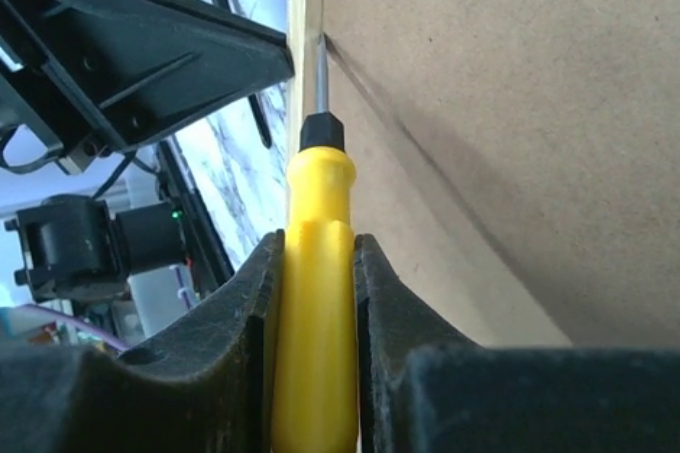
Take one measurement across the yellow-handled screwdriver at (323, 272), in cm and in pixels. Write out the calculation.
Actual size ≈ 1.5 cm
Edge pixels: (284, 272), (352, 272)
Apparent size = 352 − 284 = 68 px
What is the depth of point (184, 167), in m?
0.562
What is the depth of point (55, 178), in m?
0.813
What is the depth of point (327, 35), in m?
0.206
